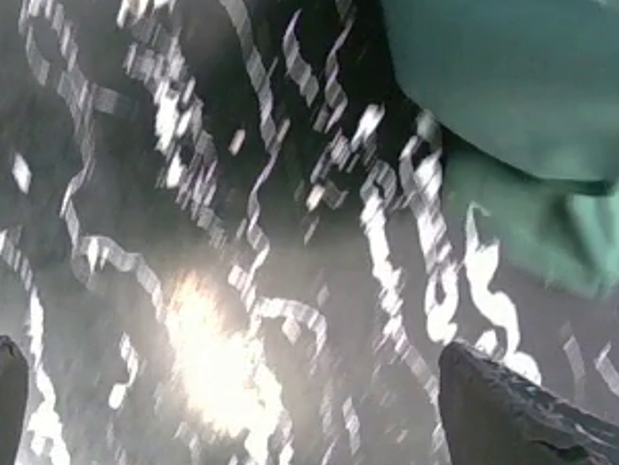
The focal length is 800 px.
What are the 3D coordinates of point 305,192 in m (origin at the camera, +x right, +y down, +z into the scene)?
(-0.003, -0.019, 0.389)

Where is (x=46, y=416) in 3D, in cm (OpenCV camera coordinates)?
(-10.1, 7.0, 29.7)

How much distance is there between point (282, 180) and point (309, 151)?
23 millimetres

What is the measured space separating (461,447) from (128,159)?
230mm

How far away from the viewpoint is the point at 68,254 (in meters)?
0.312

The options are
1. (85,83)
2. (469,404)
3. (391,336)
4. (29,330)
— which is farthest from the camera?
(391,336)

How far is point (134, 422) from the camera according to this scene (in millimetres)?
319

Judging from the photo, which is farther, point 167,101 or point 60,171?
point 167,101

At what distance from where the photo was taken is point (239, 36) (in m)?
0.377

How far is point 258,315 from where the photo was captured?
363 millimetres

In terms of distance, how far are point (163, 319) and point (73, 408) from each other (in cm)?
5.3

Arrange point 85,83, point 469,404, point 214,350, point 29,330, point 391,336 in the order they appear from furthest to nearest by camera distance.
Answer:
point 391,336, point 214,350, point 85,83, point 29,330, point 469,404

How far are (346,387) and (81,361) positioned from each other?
0.446ft

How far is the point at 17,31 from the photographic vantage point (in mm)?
311

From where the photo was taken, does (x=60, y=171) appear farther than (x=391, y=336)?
No

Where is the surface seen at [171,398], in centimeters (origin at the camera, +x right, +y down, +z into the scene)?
(-5.8, 6.9, 33.1)

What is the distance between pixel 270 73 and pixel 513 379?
11.11 inches

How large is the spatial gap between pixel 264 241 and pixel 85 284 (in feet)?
0.294

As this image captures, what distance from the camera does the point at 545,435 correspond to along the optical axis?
0.338 feet

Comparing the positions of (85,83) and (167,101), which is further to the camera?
(167,101)

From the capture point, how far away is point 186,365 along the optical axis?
33.7 centimetres

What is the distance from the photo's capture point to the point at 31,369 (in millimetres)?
296

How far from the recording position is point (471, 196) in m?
0.447
